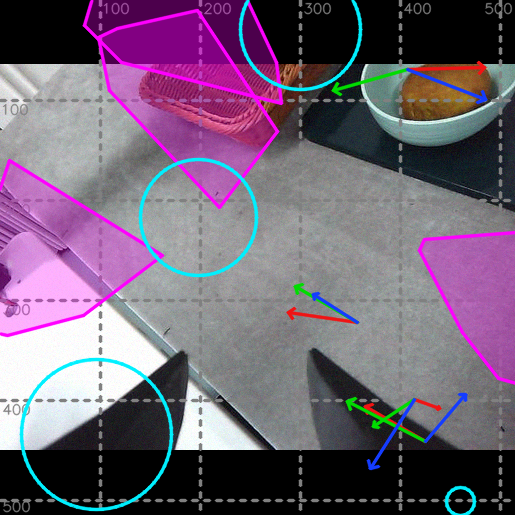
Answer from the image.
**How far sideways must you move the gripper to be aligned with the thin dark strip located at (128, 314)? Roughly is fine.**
left 0.12 m

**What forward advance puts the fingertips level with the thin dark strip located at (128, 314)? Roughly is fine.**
~0.26 m

